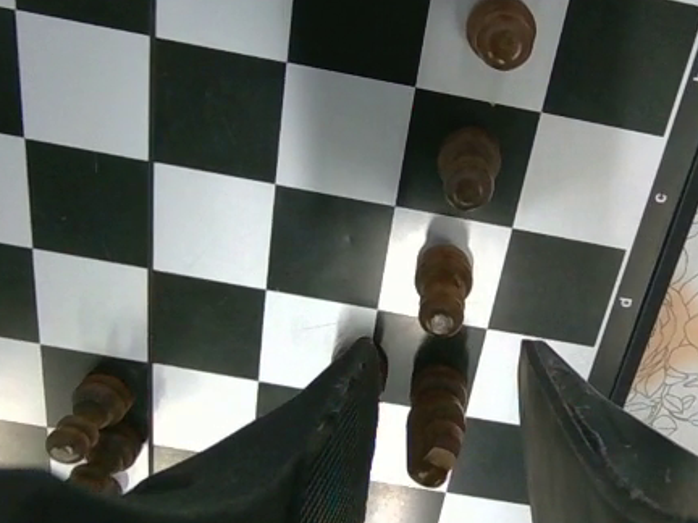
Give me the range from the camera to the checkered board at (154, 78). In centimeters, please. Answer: 17.0 cm
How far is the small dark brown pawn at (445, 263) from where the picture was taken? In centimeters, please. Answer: 18.2 cm
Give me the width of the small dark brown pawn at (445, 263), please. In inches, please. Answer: 0.5 in
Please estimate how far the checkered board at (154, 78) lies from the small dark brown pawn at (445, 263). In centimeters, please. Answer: 8.5 cm
